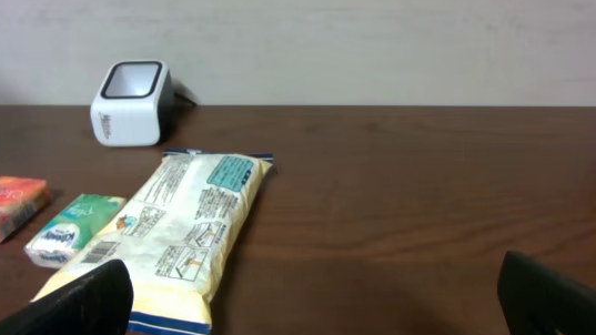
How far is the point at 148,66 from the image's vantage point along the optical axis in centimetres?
52.5

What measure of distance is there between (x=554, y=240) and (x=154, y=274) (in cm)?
34.6

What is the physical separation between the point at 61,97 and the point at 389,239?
0.596 m

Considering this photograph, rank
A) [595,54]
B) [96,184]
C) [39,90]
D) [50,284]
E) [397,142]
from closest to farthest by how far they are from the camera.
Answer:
[50,284], [96,184], [397,142], [595,54], [39,90]

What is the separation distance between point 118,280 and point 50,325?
0.021 m

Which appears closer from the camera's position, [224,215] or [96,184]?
[224,215]

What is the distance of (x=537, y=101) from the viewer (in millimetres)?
586

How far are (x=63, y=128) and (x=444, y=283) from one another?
1.865 feet

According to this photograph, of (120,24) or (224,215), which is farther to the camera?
(120,24)

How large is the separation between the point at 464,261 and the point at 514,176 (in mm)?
169

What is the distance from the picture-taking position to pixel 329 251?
0.325m

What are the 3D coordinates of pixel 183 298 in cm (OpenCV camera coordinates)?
(-7.6, 8.7, 24.3)

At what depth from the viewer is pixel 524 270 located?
8.3 cm

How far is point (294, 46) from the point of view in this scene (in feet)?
1.828

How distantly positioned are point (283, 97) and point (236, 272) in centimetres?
36.1

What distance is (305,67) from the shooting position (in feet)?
1.886

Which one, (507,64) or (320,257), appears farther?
(507,64)

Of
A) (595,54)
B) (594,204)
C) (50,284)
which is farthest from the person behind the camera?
(595,54)

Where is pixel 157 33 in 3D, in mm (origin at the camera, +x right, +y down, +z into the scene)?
(-217, -207, 556)

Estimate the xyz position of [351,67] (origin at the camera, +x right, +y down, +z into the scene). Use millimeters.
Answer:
(86, -161, 571)

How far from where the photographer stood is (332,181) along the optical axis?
0.417 metres

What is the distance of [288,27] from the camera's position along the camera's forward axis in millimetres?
543

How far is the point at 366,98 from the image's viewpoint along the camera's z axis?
1.962 ft
